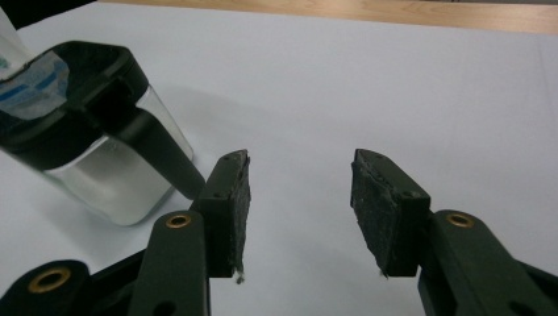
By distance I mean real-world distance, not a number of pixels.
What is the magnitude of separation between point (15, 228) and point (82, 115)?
0.153 m

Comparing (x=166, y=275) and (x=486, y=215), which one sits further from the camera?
(x=486, y=215)

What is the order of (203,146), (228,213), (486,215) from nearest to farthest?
(228,213)
(486,215)
(203,146)

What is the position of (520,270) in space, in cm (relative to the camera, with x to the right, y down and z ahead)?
(4.6, 2.1, 5.3)

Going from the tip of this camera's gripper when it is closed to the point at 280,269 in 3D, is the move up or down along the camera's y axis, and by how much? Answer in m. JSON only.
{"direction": "down", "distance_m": 0.052}

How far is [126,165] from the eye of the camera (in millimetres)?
160

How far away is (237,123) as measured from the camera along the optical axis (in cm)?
22.7

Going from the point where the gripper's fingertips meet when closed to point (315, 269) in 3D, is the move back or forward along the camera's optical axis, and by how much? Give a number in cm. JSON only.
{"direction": "forward", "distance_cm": 3.4}

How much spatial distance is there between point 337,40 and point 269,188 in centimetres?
17.3

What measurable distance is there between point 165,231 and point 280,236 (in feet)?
0.337

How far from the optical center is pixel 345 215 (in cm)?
16.1

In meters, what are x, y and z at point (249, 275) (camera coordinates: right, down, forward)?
(-0.015, 0.062, 0.150)

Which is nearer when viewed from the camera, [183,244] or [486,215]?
[183,244]

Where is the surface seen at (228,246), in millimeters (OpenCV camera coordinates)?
(-13, 23, 74)

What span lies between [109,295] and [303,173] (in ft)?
0.443

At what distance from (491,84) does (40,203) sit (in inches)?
13.41

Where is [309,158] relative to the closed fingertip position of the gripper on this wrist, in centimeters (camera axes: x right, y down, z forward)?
(1.2, -0.6, 7.8)

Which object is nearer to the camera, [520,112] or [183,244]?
[183,244]

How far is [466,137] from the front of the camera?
176mm

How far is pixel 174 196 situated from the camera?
19.3 centimetres

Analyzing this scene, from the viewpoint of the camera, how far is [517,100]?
0.186 m

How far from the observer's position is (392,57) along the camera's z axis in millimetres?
241

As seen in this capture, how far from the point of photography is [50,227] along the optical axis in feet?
0.647

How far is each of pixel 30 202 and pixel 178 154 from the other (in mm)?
157

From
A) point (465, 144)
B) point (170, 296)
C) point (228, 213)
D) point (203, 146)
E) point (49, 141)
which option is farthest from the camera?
point (203, 146)

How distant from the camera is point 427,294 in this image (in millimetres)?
66

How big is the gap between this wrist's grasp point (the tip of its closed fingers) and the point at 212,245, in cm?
4.9
